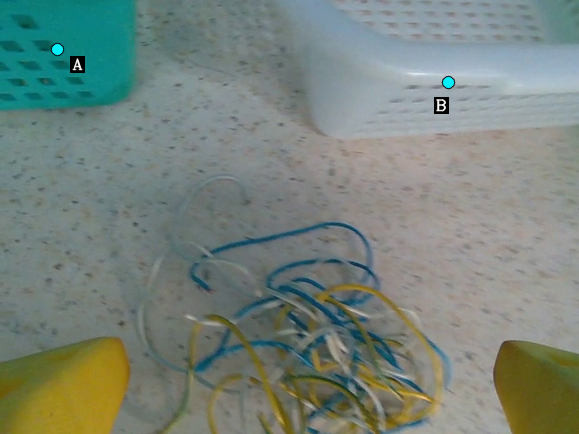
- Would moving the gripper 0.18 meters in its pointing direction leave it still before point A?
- No
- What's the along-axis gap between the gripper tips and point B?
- About 0.045 meters
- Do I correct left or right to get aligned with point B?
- Right
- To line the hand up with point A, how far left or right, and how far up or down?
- 0.090 meters left; 0.069 meters up
